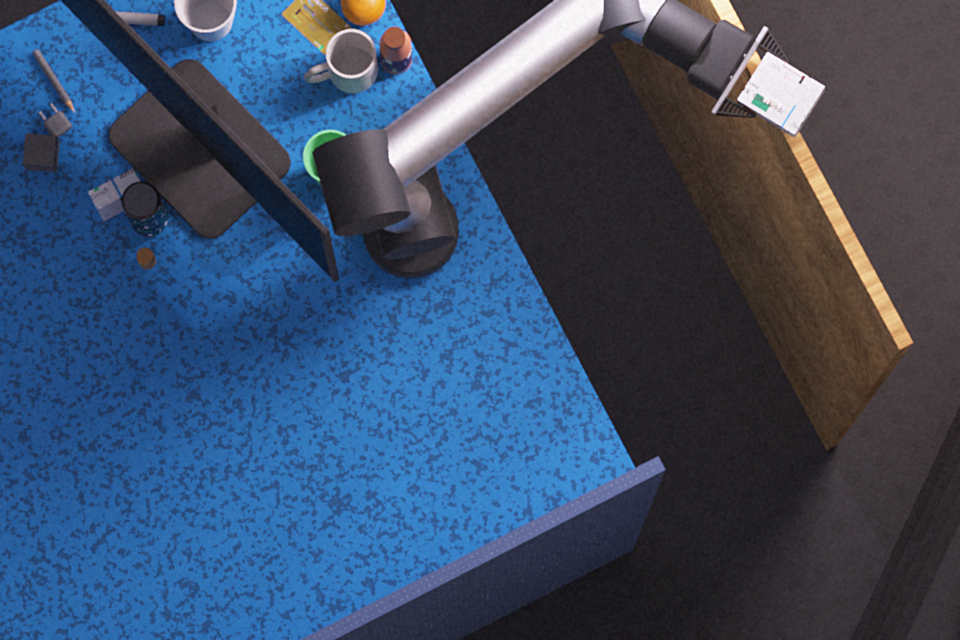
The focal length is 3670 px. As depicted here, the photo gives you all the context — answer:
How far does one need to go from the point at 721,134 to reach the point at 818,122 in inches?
24.35

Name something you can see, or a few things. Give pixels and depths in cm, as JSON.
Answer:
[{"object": "cup", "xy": [207, 17], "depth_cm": 514.1}, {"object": "cube", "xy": [41, 152], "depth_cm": 506.9}]

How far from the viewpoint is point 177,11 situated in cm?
503.9

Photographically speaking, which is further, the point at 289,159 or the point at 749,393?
the point at 749,393

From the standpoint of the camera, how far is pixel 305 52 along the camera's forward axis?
202.25 inches

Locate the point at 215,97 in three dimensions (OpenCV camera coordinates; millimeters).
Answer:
(-368, -310, 5116)

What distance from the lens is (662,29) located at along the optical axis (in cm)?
480.6

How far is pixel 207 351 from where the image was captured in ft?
16.63

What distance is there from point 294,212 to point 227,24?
0.44 meters

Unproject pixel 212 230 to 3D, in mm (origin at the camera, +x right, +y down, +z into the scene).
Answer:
(-370, -124, 5085)

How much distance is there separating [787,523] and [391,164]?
4.574ft

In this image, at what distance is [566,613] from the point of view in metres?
5.79

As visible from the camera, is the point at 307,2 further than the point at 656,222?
No

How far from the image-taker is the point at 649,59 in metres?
5.62

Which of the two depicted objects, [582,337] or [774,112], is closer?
[774,112]

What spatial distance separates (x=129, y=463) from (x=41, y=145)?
1.497 feet

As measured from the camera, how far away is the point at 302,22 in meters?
5.14

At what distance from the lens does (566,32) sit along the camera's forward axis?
4.78m
